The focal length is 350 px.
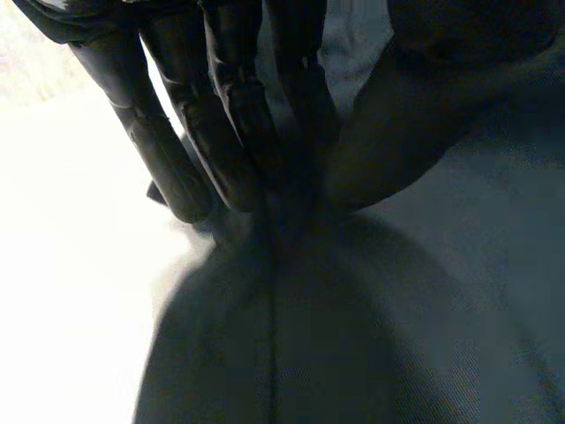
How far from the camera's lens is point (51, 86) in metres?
0.59

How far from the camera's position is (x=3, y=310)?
0.17 meters

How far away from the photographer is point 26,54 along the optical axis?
21.85 inches

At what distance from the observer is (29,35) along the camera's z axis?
0.55 meters
